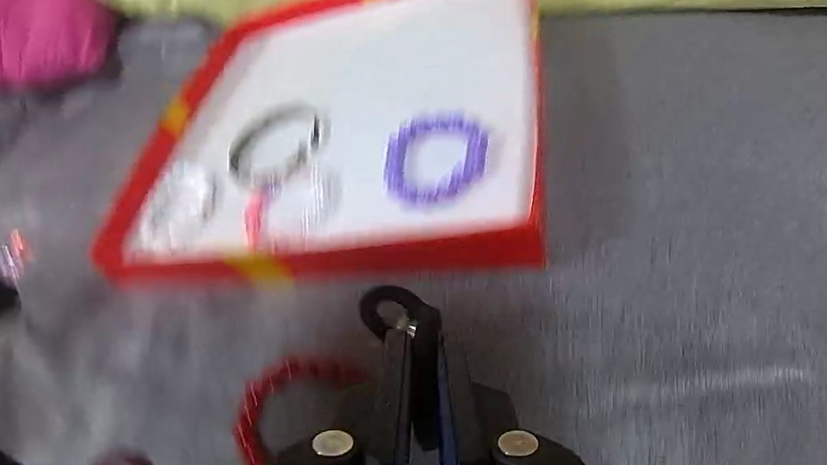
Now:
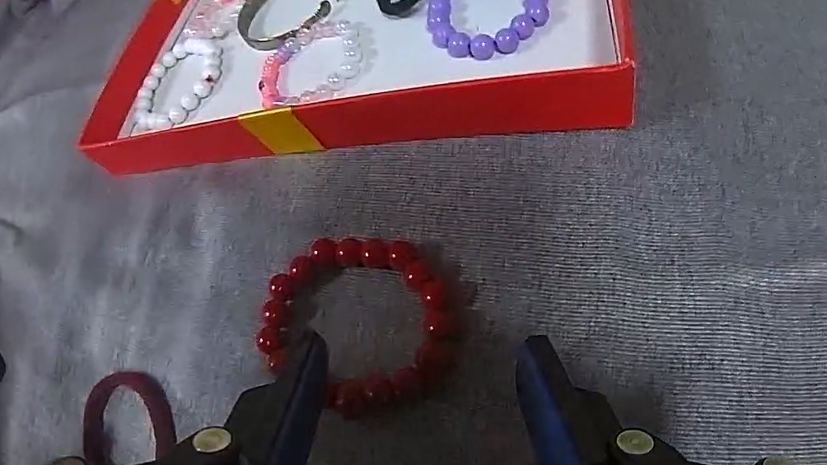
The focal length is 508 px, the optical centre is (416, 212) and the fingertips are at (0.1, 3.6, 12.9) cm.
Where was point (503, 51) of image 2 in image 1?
[443, 198]
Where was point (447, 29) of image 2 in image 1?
[400, 175]
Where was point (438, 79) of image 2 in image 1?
[389, 224]
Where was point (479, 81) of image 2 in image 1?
[419, 231]
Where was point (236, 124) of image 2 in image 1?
[224, 258]
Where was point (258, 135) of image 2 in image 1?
[242, 266]
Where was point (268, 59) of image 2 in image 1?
[253, 195]
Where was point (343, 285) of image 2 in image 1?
[305, 395]
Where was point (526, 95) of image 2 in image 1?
[454, 243]
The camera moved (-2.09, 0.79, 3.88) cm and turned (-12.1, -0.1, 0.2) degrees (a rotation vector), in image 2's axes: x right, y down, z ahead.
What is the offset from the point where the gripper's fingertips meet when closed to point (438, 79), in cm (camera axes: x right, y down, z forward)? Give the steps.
Same point in image 1: (389, 224)
Lens distortion: small
With the camera's turn undone = (389, 224) rotated by (12.1, 0.1, -0.2) degrees = (389, 116)
Disparity in x = 389 - 438 = -49 px
Pixels from centre = 389 - 416 = -27 px
Depth = (focal length * move right - pixels from centre * move ahead) / disparity = (508 * (-2.09) - (-27) * 3.88) / (-49) = (-1061.72 - (-104.76)) / (-49) = -956.96 / (-49) = 19.5 cm
Right of the camera: about 0.9 cm
Down from the camera: about -5.3 cm
Offset = (right, down, depth) - fingertips = (0.9, -5.3, 19.5) - (0.1, 3.6, 12.9) = (0.8, -8.9, 6.6) cm
Between the fingers? no
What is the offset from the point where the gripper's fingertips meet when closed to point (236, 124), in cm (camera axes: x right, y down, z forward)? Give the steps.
Same point in image 1: (224, 258)
Lens distortion: too large to triangulate
Estimated depth: about 18.6 cm
Right of the camera: about -7.0 cm
Down from the camera: about -3.4 cm
Offset = (right, down, depth) - fingertips = (-7.0, -3.4, 18.6) - (0.1, 3.6, 12.9) = (-7.1, -7.0, 5.7) cm
Between the fingers? no
